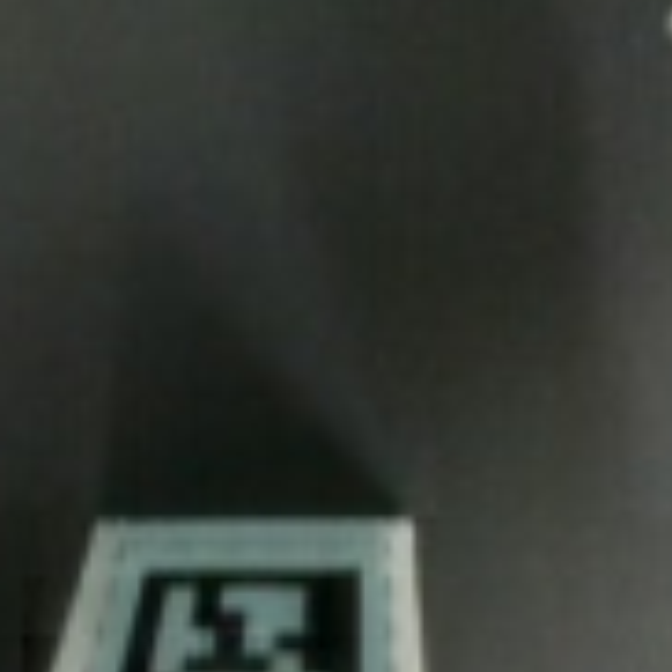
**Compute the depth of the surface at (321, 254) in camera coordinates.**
About 10.7 centimetres.

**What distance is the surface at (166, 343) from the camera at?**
About 10.8 centimetres.

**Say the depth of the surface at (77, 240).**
About 10.7 centimetres.

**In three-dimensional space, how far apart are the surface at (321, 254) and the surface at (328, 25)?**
About 1.2 centimetres.

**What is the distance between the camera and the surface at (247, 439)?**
About 11.0 centimetres.

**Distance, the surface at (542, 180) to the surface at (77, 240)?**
About 4.3 centimetres.

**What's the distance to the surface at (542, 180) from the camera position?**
About 10.6 centimetres.

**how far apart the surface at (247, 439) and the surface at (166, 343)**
About 0.9 centimetres.

